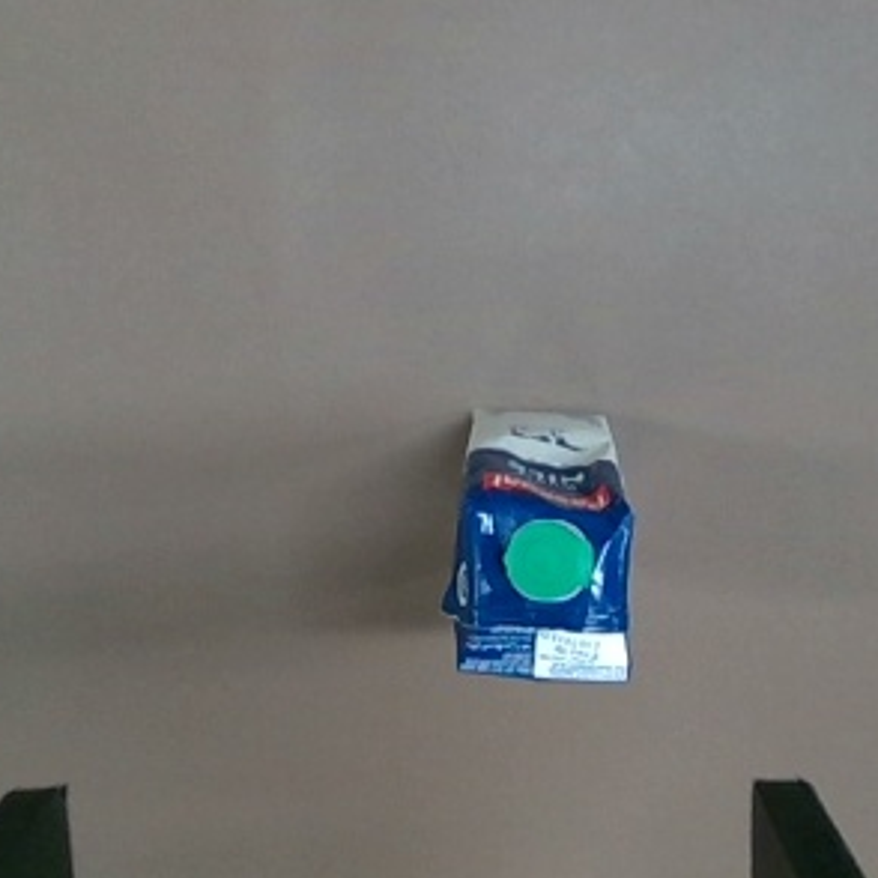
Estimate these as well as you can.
> Camera distance of the green cap?
Options: 18 in | 8 in
18 in
> Is the green cap's width under 0.69 in?
Options: Yes | No
No
